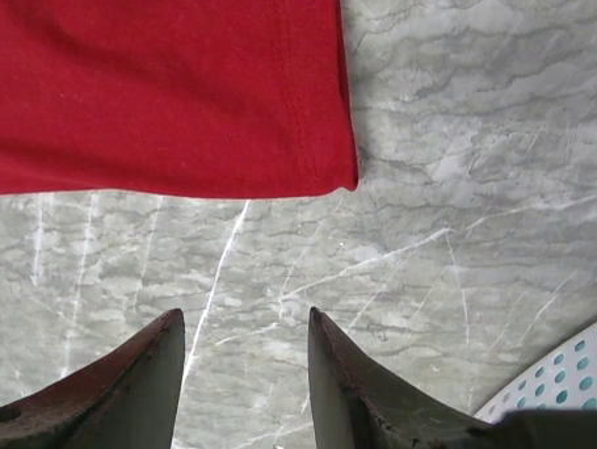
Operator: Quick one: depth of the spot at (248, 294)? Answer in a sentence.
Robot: Relative to the camera, the spot at (248, 294) sits at a depth of 27.3cm.
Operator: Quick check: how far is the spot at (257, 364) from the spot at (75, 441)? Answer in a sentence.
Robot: The vector from the spot at (257, 364) to the spot at (75, 441) has a length of 24.6cm.
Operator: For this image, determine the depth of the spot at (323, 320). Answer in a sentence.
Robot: From the viewpoint of this photo, the spot at (323, 320) is 13.2cm away.
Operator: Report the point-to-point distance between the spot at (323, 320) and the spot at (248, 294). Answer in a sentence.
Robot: The straight-line distance between the spot at (323, 320) and the spot at (248, 294) is 14.5cm.
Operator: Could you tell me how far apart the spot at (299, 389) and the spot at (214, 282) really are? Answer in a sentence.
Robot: A string stretched from the spot at (299, 389) to the spot at (214, 282) would measure 8.8cm.
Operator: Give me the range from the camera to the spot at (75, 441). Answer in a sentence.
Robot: The distance between the lens and the spot at (75, 441) is 6.3cm.
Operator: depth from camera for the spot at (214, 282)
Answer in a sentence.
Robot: The camera sees the spot at (214, 282) at a depth of 27.4cm.
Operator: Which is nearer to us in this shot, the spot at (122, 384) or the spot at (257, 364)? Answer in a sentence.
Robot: The spot at (122, 384) and the spot at (257, 364) differ in depth, and the closer of them is the spot at (122, 384).
